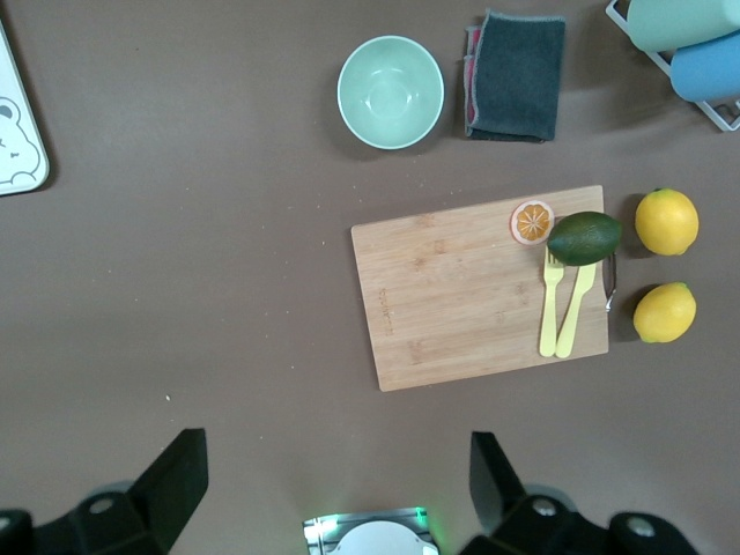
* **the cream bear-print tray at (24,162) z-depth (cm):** 55.5
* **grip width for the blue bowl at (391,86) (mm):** 119
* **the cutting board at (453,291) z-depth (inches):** 23.7
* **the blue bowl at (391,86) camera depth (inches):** 20.9
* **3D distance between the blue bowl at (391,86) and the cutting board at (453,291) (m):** 0.271
